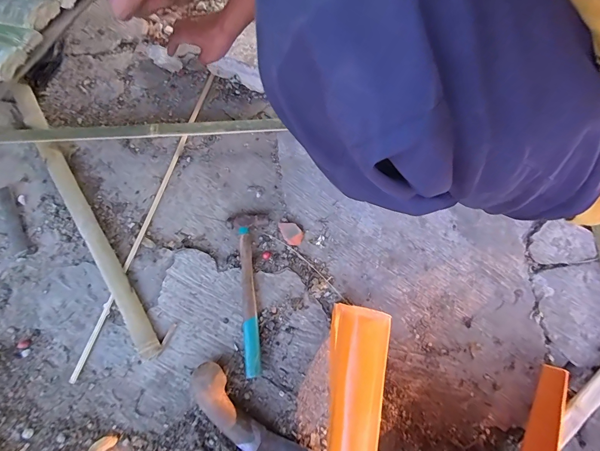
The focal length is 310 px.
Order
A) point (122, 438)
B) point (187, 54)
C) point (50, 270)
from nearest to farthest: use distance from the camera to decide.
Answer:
point (122, 438) → point (50, 270) → point (187, 54)

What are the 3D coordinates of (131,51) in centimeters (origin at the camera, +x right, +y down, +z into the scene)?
(-38.3, -39.3, 71.3)

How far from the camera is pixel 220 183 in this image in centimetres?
63.5

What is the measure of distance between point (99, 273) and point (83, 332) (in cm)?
10.5

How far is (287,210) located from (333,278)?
16.0 centimetres

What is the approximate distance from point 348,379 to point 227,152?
20.27 inches

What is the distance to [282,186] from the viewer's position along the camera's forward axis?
0.639 meters

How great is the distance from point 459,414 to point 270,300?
36.1 centimetres

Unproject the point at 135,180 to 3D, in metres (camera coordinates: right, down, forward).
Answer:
(-0.337, -0.093, 0.642)

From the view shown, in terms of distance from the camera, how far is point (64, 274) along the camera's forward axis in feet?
1.910

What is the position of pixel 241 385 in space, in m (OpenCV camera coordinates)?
(-0.098, 0.269, 0.530)

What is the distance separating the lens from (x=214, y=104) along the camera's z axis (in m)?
0.690

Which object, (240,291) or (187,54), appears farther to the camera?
(187,54)

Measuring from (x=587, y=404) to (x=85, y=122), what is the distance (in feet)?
3.409

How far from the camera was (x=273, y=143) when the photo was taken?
66.1 cm

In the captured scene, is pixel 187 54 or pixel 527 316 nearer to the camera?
pixel 527 316

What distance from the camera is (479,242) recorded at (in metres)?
0.559

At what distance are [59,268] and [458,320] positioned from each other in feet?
2.382

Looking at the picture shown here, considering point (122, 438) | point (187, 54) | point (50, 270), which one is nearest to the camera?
point (122, 438)

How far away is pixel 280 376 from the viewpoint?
53.8 centimetres

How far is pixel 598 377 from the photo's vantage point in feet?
1.569

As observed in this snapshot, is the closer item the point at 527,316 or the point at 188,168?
the point at 527,316

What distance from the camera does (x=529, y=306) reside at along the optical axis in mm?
531
